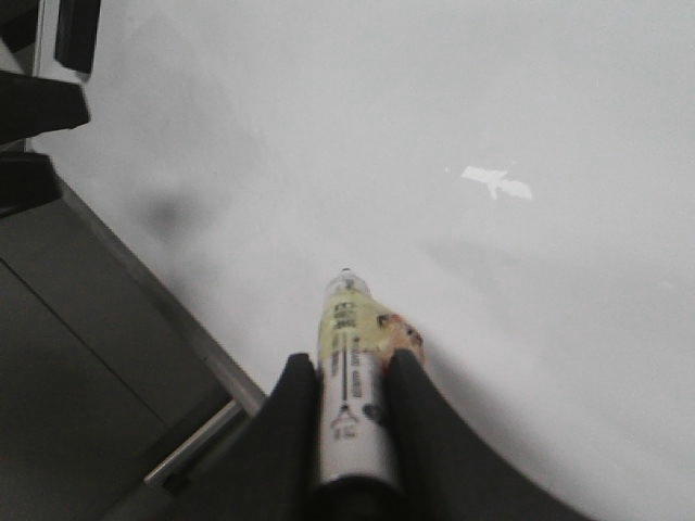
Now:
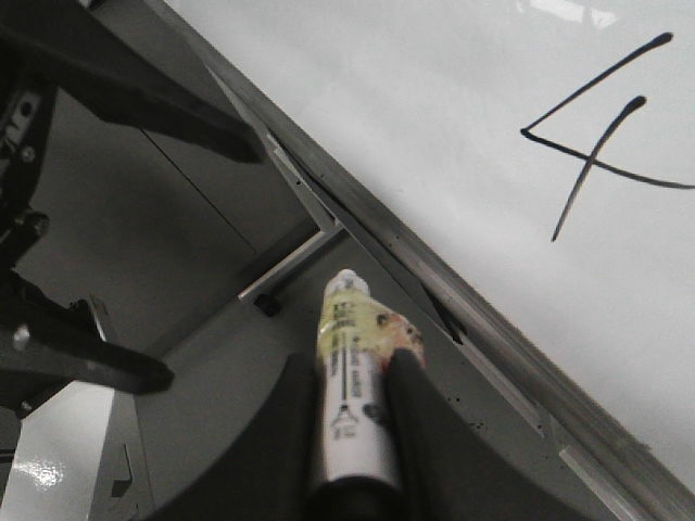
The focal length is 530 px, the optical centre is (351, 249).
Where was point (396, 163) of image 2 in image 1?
[267, 349]
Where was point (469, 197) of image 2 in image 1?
hidden
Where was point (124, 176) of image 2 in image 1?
[17, 358]
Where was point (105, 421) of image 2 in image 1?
out of view
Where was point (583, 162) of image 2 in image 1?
hidden
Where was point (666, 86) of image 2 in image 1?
[456, 290]
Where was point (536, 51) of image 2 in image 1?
[365, 258]
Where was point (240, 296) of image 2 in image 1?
[146, 479]
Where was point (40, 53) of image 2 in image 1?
out of view
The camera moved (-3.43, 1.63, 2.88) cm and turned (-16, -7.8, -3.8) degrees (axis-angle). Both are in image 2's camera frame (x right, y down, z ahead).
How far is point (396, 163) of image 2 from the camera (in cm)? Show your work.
In image 1: (267, 349)
Lens distortion: small
Corrected for the turn = (267, 349) rotated by (16, 7.8, 3.8) degrees = (339, 196)
Shift in x = 339 - 396 = -57 px
Pixels from centre = 339 - 351 = -12 px
Depth = (focal length × move right - pixels from centre × move ahead) / shift = (530 × (-3.43) - (-12) × 2.88) / (-57) = (-1817.9 - (-34.56)) / (-57) = -1783.34 / (-57) = 31.3 cm
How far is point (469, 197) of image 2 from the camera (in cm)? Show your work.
In image 1: hidden, so can't triangulate
Depth by eye ≈ 27.3 cm
